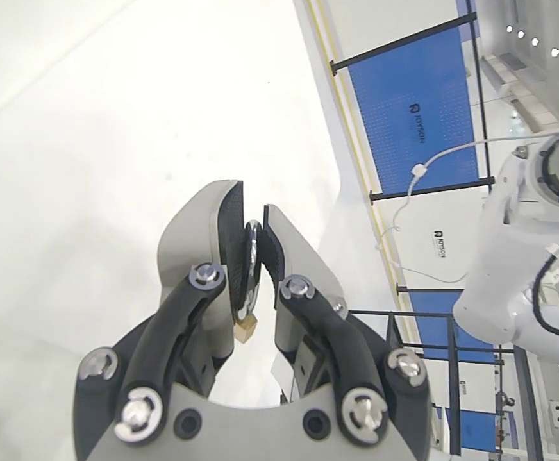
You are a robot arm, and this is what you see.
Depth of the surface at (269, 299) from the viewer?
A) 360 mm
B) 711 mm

A)

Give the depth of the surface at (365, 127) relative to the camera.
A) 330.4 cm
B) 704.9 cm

A)

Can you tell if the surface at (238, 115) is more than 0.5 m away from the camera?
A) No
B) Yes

A)

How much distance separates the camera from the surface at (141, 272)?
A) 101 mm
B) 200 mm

B)

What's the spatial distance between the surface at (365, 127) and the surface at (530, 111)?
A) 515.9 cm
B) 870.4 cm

A)

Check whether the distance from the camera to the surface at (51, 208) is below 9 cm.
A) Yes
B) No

B)

